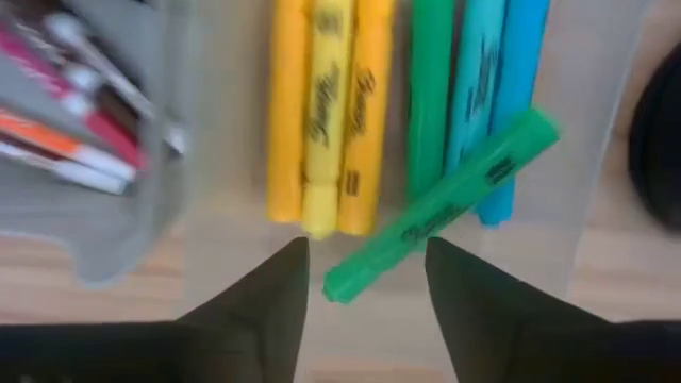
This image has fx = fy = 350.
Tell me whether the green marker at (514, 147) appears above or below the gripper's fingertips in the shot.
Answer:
Above
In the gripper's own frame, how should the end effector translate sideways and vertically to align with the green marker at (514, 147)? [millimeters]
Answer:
Right 61 millimeters, up 24 millimeters
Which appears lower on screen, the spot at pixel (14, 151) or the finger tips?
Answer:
The finger tips
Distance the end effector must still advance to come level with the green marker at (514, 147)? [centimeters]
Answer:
4.1 centimeters
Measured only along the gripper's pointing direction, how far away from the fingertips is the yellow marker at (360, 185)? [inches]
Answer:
2.0 inches
